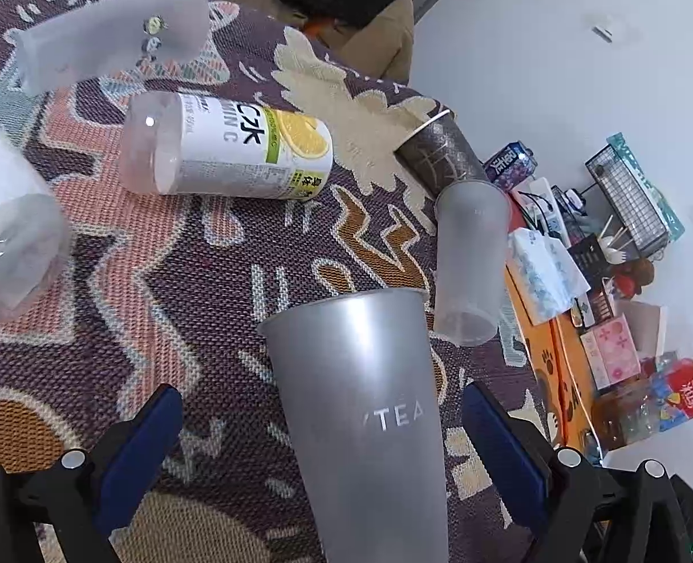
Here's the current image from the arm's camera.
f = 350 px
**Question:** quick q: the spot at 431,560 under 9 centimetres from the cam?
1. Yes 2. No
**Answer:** 2.

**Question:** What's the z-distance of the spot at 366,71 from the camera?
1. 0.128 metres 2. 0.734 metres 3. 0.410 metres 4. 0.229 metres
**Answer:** 2.

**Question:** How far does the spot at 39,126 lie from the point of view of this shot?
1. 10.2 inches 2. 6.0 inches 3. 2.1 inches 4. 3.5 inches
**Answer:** 2.

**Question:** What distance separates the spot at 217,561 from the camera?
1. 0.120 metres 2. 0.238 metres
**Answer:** 1.

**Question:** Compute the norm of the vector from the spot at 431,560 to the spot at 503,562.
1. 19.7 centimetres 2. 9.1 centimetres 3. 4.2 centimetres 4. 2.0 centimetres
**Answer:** 1.

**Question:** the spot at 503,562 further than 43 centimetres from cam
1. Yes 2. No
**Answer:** 2.

